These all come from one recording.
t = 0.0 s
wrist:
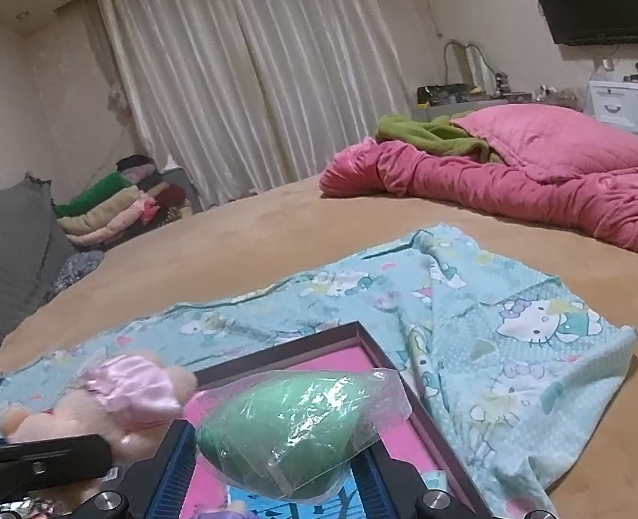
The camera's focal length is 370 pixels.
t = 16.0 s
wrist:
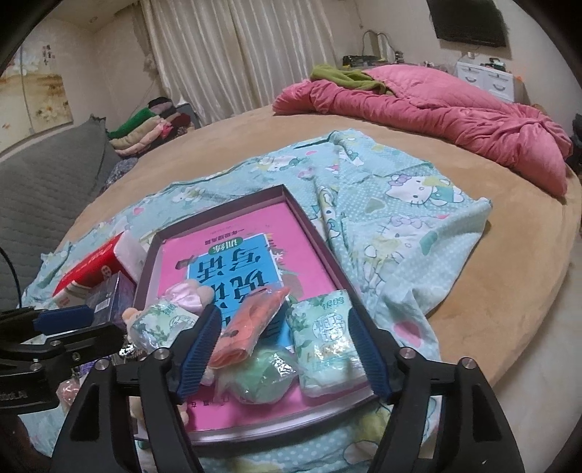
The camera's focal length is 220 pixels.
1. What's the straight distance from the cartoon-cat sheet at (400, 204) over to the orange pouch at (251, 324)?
approximately 25.4 cm
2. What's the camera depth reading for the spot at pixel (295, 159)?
approximately 47.6 cm
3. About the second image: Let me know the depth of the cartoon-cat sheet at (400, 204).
approximately 28.0 cm
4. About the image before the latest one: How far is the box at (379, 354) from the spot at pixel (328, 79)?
approximately 293.3 cm
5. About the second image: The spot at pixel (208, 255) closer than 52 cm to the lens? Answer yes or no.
yes
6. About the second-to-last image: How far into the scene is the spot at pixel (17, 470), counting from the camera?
approximately 7.2 cm
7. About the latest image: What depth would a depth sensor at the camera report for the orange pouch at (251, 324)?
approximately 14.3 cm
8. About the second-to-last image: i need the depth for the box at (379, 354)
approximately 34.5 cm
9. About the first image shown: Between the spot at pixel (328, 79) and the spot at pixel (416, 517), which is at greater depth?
the spot at pixel (328, 79)
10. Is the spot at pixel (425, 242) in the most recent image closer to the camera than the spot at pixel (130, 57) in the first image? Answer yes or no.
yes
